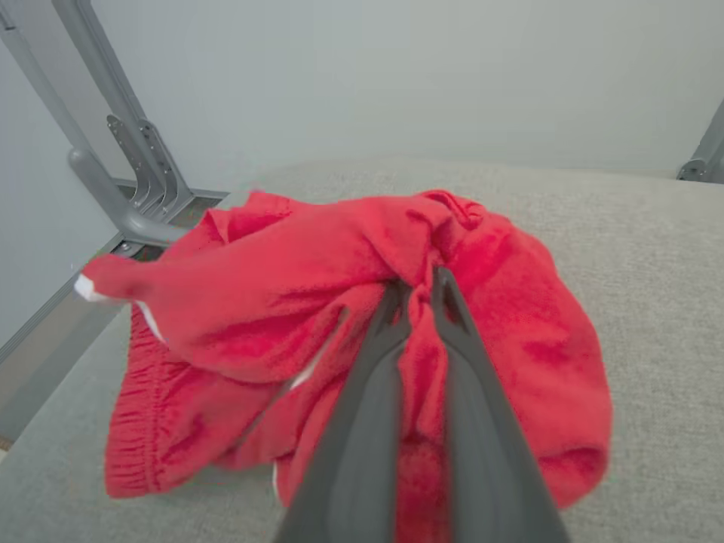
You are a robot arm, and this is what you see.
far object the spot at (667, 443) vs the spot at (599, 299) ... spot at (599, 299)
sensor-to-spot at (586, 281) distance (m) ... 0.18
the spot at (84, 459) camera range (m) ... 0.16
